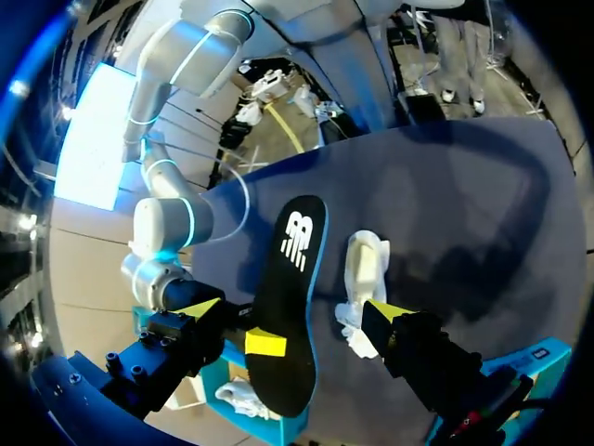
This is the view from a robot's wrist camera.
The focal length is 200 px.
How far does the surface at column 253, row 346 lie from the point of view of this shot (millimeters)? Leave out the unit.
166
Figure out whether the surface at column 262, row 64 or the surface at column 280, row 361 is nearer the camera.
surface at column 280, row 361
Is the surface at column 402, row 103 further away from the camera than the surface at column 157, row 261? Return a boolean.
True
